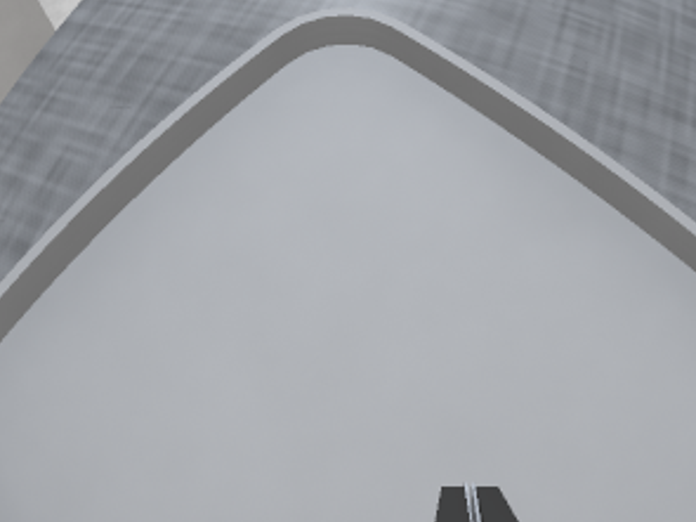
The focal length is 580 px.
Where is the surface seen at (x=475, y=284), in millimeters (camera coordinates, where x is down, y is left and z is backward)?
(7, -40, -177)

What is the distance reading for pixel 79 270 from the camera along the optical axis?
0.618ft

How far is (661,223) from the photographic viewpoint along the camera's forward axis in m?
0.171

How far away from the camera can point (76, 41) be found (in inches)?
9.44

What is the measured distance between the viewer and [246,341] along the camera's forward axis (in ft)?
0.572

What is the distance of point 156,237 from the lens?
0.191 metres

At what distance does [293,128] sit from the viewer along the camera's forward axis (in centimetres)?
20.5

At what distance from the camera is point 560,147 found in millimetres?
184

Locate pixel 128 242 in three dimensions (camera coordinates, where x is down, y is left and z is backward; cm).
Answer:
(-0.7, 7.6, -19.1)

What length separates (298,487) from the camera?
156 mm

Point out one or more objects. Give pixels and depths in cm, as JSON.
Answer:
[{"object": "tray", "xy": [376, 357], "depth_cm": 17.0}]
